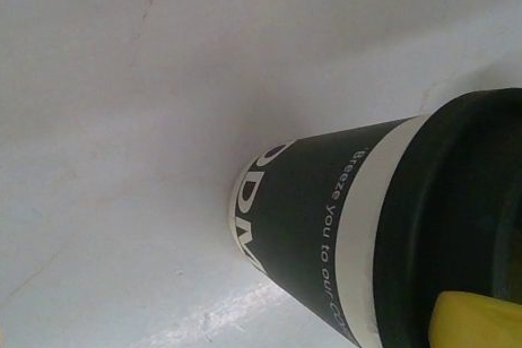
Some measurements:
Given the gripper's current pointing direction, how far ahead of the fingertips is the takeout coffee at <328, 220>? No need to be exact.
approx. 0.03 metres

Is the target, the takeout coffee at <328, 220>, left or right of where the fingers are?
right

